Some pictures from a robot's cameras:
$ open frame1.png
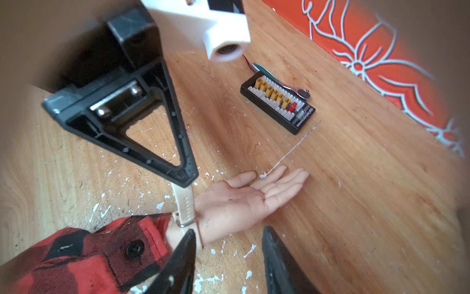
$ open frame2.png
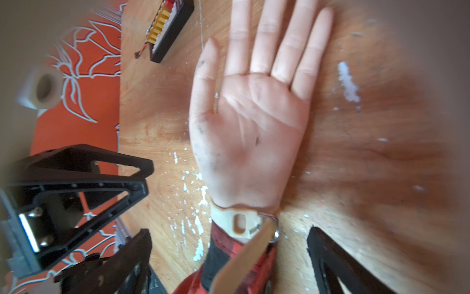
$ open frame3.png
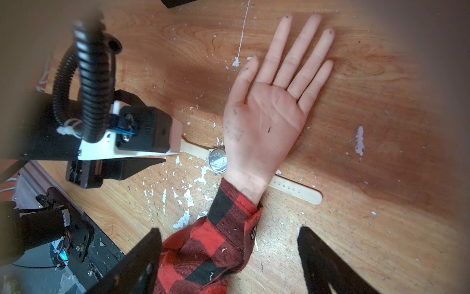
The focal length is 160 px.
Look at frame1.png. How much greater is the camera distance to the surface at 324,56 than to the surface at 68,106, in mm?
approximately 358 mm
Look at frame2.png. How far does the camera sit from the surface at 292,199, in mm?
approximately 134 mm
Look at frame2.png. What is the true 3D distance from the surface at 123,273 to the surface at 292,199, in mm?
approximately 116 mm
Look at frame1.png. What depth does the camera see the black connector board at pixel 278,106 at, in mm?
approximately 324 mm
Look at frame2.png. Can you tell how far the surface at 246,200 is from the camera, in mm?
approximately 123 mm
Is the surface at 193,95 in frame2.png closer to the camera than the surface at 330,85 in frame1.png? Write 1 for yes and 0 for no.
1
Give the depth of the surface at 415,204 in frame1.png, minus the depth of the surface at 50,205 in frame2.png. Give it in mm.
154 mm
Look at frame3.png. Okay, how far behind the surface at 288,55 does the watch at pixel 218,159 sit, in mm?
approximately 46 mm
